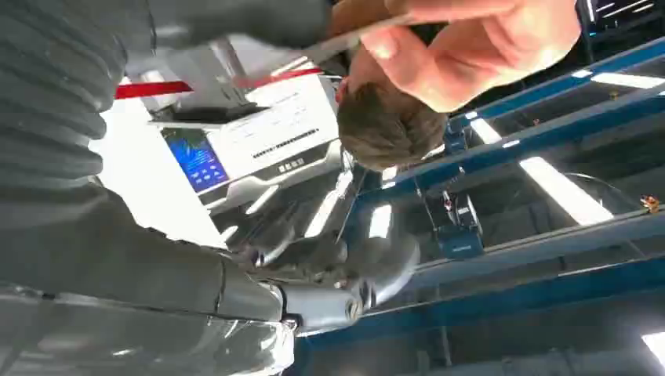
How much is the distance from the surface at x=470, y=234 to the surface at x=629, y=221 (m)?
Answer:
~0.939 m
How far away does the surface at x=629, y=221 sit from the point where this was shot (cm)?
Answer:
~205.3 cm
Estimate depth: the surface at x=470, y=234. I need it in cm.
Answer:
~217.6 cm
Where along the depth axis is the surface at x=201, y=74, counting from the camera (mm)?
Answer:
~1277 mm
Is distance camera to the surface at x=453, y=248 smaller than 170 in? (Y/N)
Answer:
Y
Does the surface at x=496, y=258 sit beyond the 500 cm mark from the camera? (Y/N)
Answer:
N
